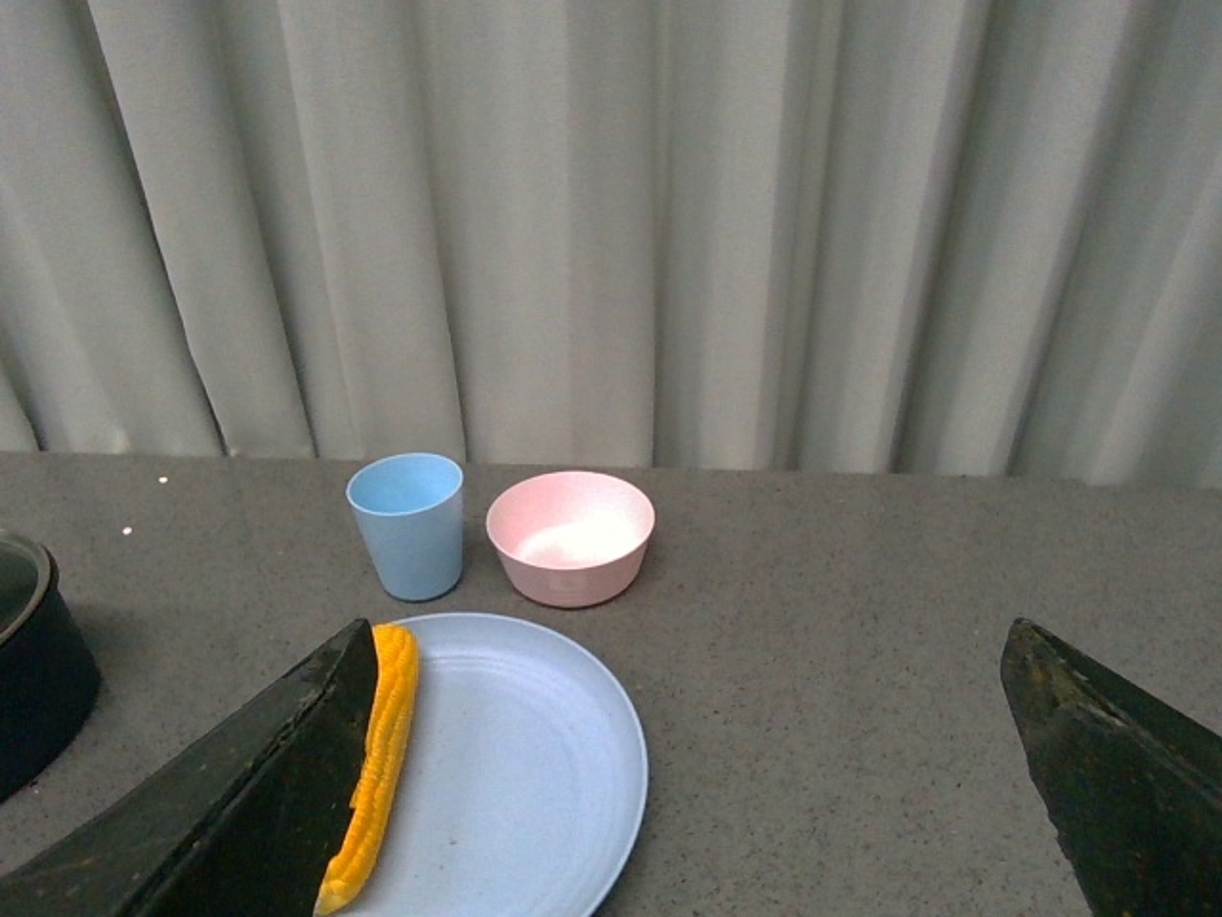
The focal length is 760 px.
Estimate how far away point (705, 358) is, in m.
0.649
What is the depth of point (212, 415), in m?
0.701
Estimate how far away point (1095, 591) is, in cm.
53.3
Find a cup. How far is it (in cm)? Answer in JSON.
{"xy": [413, 514], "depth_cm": 48.3}
